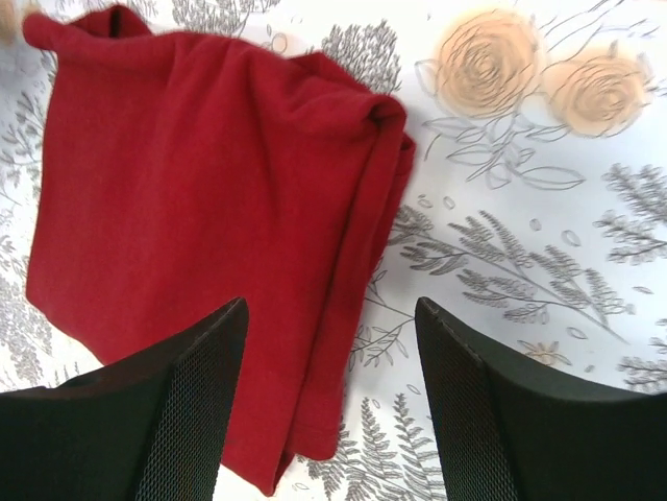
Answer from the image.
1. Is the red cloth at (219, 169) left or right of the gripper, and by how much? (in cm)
5.1 centimetres to the left.
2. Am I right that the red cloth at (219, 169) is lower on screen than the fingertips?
No.
